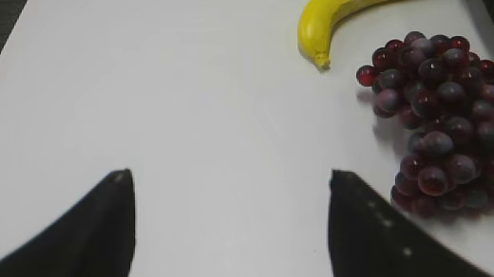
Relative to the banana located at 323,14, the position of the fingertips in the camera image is lower.
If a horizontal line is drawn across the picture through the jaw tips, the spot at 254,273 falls below it.
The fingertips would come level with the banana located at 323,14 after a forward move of 13.8 in.
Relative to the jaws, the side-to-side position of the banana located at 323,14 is 3.7 in right.
